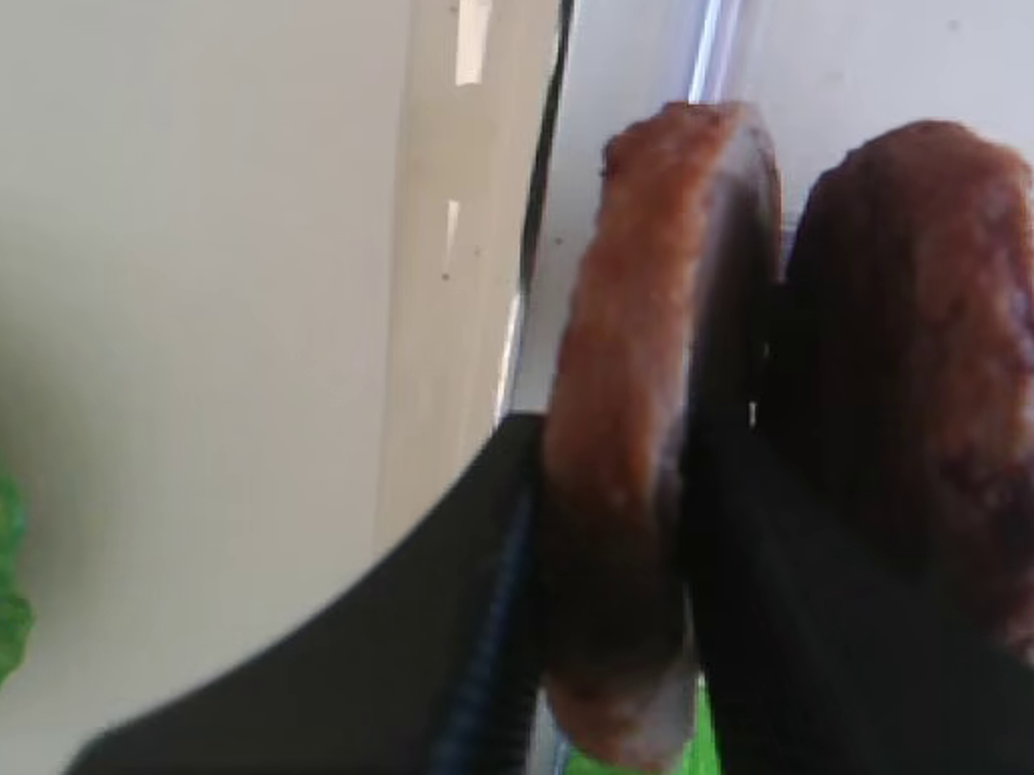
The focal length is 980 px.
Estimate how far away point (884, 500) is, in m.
0.11
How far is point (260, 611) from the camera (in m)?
0.21
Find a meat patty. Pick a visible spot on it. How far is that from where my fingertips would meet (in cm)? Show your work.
Where the fingertips would meet: at (620, 477), depth: about 12.2 cm
Meat patty: at (679, 270), depth: about 9.7 cm
Ahead = object depth - fingertip depth = 9.7 - 12.2 = -2.5 cm
Right of the fingertips: about 0.6 cm
Down from the fingertips: about -2.6 cm
Straight-line distance = sqrt(ahead^2 + right^2 + down^2) = sqrt((-2.5)^2 + 0.6^2 + (-2.6)^2) = 3.7 cm
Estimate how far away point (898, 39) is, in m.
0.17
